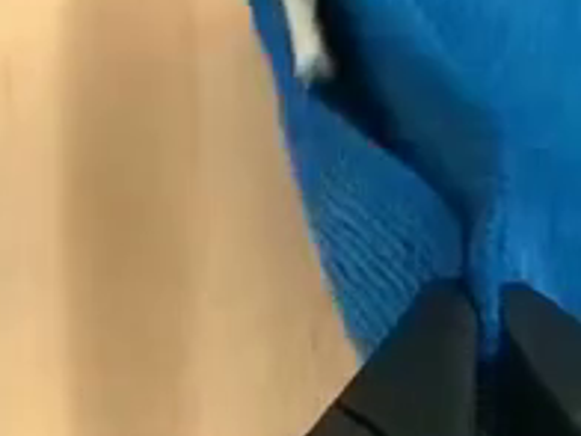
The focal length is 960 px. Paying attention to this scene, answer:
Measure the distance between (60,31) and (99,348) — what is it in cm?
7.9

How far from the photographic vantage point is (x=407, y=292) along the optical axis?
11.5cm

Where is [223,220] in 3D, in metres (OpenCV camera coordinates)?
(-0.014, 0.000, 0.216)

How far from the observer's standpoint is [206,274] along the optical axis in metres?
0.216

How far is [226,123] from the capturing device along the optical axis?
22.0 cm

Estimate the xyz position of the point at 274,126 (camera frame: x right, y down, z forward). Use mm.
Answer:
(-3, -21, 216)

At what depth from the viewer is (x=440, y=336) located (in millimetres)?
88

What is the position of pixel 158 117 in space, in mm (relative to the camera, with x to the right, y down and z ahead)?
(-30, -24, 228)

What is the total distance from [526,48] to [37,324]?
126 millimetres

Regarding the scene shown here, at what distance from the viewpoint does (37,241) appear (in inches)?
9.22

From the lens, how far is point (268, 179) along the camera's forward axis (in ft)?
0.702

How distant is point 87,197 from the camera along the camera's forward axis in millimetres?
231

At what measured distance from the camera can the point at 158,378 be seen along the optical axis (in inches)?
8.49

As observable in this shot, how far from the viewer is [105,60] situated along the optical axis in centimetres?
23.6
